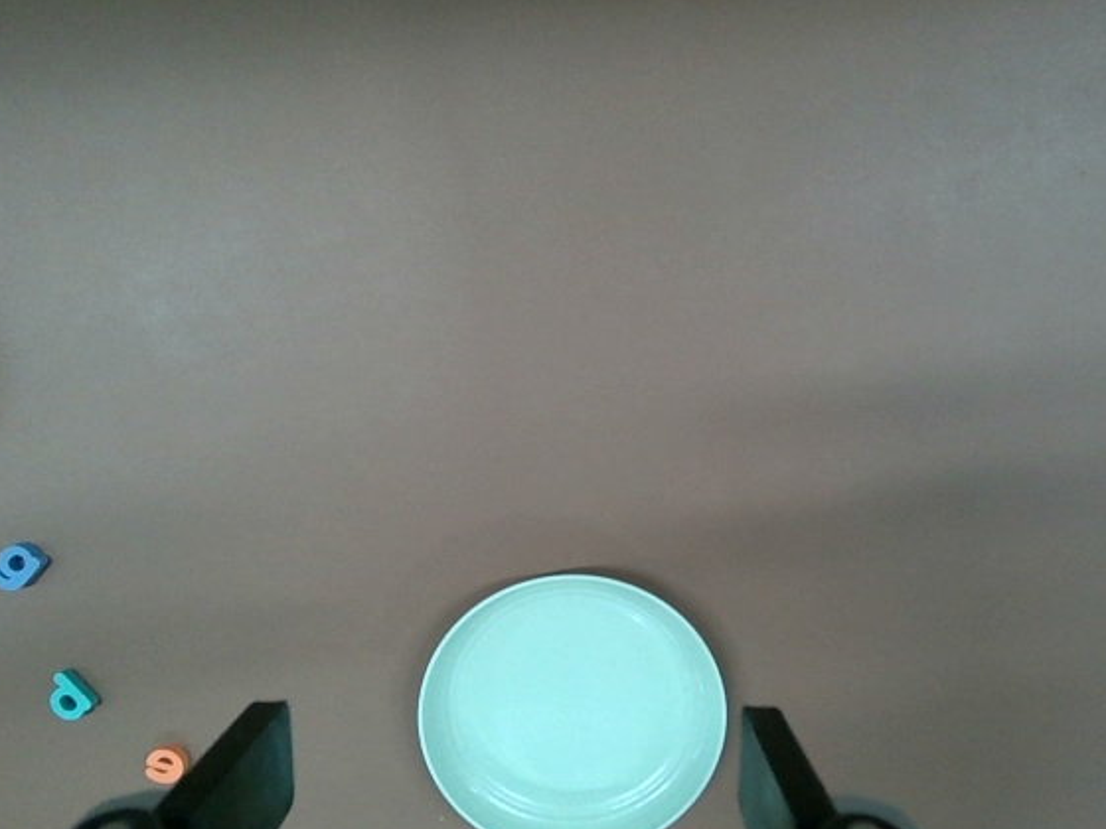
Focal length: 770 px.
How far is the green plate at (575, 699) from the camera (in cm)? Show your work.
Real span ≈ 19.8 cm
Opposite edges: (419, 715), (725, 715)
Span in pixels = 725 − 419 = 306 px
Depth = focal length × real span / span in pixels = 770 × 19.8 / 306 = 49.8 cm
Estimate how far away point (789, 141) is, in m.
0.452
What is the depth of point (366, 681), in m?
0.513
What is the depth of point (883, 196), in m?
0.457
